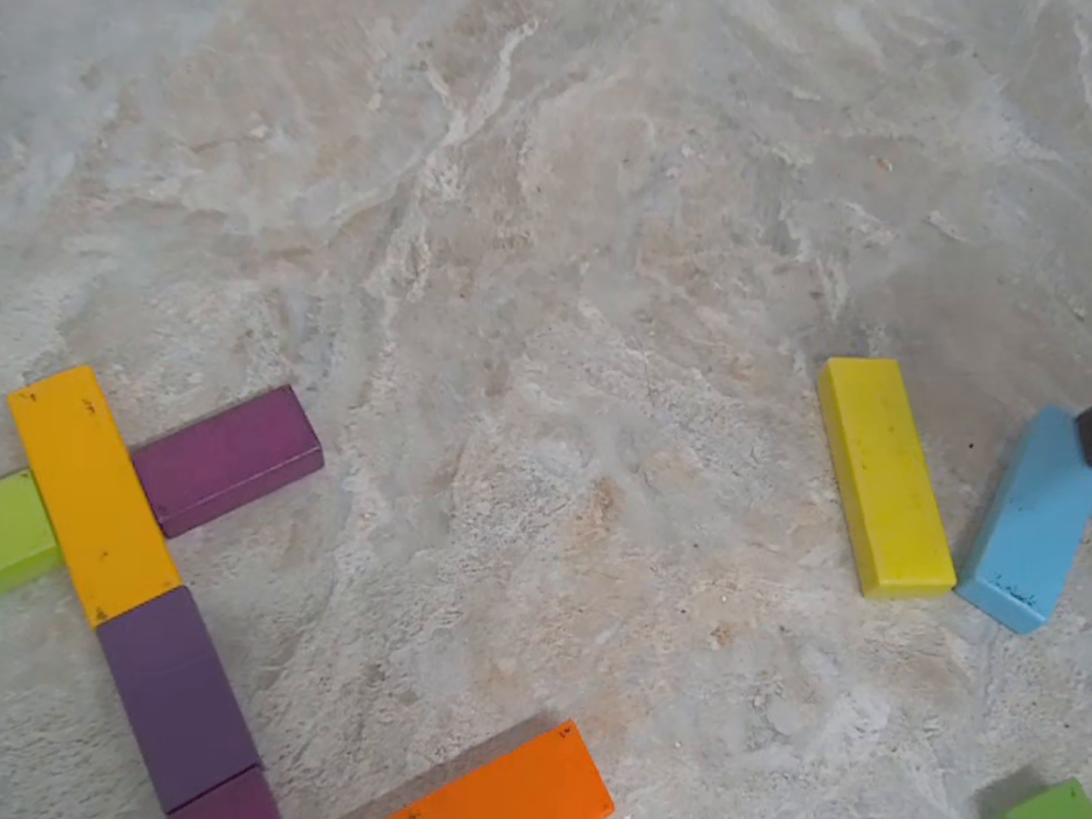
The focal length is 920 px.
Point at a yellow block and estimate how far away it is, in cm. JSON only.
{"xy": [900, 542], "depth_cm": 31.7}
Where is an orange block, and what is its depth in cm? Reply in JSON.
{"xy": [497, 816], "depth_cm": 26.6}
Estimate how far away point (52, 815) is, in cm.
26.8
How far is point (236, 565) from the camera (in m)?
0.31
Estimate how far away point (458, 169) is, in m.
0.39
